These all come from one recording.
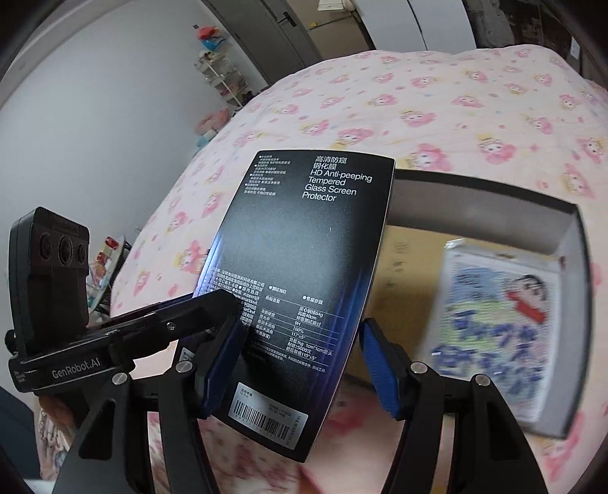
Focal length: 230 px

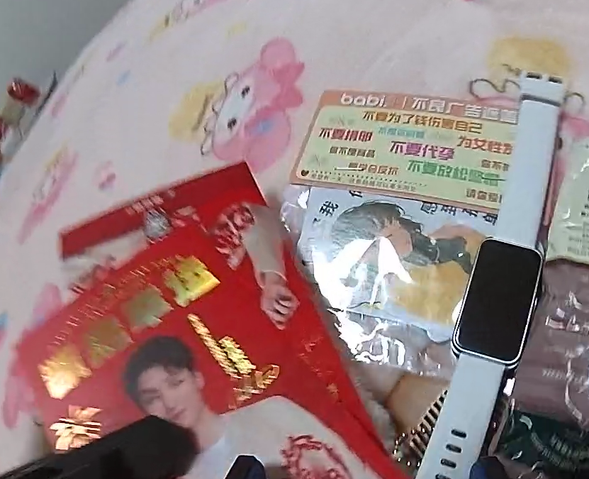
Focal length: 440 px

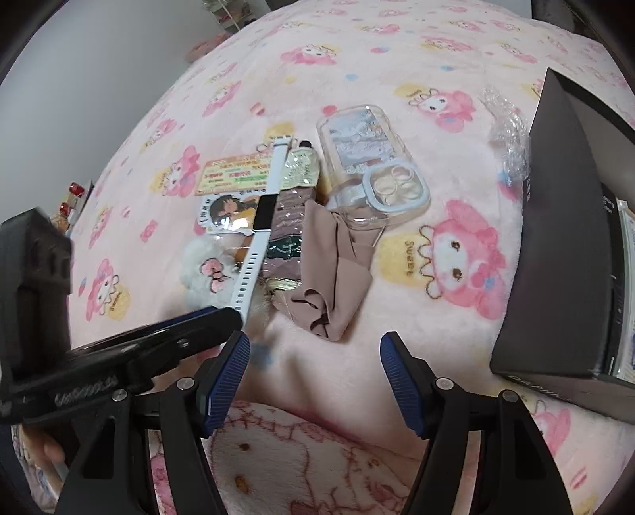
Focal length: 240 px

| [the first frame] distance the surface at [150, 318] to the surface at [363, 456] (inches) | 10 |
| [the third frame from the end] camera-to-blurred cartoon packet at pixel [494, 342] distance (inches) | 7 |
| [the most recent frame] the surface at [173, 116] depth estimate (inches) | 15 |
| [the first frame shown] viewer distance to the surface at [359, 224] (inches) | 5 |
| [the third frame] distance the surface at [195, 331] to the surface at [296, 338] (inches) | 3 |
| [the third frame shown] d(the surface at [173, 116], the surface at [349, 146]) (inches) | 16 |
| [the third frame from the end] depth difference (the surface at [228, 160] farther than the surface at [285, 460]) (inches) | 19 |
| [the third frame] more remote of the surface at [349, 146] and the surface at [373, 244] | surface at [349, 146] |
